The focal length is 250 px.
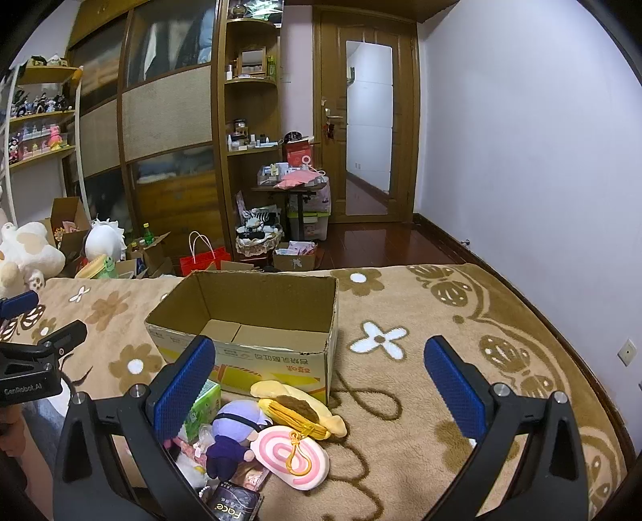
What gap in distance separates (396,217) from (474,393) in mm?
2289

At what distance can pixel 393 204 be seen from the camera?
2.133m

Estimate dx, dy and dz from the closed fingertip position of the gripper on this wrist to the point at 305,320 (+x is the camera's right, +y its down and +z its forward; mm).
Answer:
(-25, 50, 265)

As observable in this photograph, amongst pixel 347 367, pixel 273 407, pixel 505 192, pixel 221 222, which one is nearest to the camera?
pixel 273 407

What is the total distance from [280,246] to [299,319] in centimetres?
111.0

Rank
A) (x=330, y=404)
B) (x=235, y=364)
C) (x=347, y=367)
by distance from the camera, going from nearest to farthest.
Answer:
(x=235, y=364) < (x=330, y=404) < (x=347, y=367)

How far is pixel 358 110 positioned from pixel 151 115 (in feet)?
5.113

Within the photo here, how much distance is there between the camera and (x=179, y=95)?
99.0 centimetres

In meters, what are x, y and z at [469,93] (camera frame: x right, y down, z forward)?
(0.998, -1.159, 1.124)

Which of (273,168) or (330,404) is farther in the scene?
(273,168)

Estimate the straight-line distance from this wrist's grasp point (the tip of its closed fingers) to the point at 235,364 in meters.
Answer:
0.179

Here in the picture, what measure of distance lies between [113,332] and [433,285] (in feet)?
2.307

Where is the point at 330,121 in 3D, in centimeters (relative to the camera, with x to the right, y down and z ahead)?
(7.6, -113.7, 171.2)

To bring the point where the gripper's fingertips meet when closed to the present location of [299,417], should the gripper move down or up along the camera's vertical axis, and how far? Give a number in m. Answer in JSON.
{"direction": "down", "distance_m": 0.109}

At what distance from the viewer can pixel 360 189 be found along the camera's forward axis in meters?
2.092

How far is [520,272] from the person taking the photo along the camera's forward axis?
40.09 inches

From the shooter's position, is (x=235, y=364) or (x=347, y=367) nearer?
(x=235, y=364)

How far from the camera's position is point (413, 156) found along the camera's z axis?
1.918 m

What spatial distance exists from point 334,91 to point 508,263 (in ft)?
5.694

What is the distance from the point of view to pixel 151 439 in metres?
0.042

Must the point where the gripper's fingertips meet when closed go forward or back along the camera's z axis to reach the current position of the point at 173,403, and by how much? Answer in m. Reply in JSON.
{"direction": "back", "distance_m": 0.066}

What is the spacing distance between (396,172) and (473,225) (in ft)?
2.854

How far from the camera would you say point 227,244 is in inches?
57.95

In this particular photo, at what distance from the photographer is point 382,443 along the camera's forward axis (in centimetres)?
22.9

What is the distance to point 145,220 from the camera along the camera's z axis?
1376mm

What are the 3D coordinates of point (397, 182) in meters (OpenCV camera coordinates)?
(0.676, -0.736, 2.030)

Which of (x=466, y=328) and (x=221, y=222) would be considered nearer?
(x=466, y=328)
